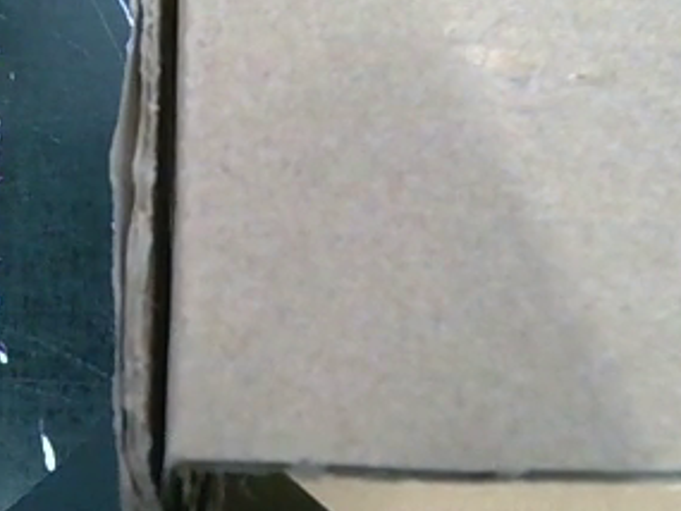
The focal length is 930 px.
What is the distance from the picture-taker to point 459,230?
66 millimetres

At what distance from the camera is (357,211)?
66 mm

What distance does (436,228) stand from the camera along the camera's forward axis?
0.066 m

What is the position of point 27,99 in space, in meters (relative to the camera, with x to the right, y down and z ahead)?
(-0.084, -0.042, 0.241)

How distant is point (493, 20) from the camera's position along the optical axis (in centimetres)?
7.8

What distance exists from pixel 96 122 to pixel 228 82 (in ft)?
0.601

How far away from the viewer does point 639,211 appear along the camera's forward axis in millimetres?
69

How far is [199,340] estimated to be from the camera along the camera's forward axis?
59mm

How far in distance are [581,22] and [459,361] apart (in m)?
0.033

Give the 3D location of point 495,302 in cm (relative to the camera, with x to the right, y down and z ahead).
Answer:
(1.0, 0.3, 6.4)

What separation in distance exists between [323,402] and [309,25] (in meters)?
0.032

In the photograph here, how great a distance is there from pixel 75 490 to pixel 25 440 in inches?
5.96

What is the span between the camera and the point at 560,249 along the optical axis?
6.7cm

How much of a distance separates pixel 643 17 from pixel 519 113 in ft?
0.053

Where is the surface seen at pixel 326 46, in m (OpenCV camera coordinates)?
(-0.001, -0.016, 0.074)

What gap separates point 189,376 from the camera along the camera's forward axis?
58 mm

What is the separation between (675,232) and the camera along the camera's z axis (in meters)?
0.069
